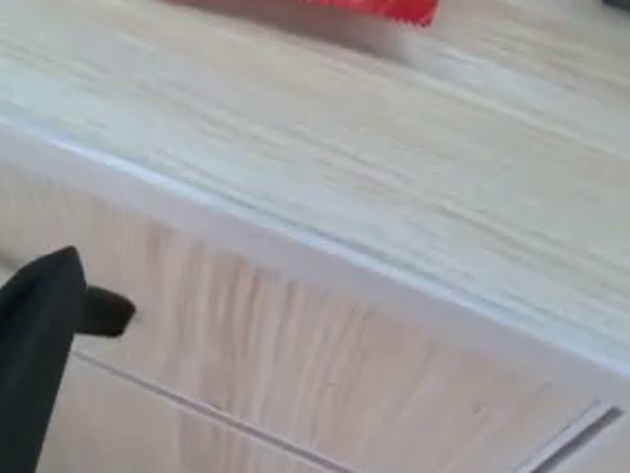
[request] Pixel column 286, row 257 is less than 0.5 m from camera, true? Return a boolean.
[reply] true
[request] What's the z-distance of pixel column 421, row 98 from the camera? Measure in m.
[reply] ~0.253 m
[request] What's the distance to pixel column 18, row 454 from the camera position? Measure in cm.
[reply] ~8.8 cm
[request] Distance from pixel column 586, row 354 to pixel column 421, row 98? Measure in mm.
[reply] ~102 mm
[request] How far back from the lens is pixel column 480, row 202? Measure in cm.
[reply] ~23.0 cm
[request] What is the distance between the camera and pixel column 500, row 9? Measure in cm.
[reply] ~28.9 cm
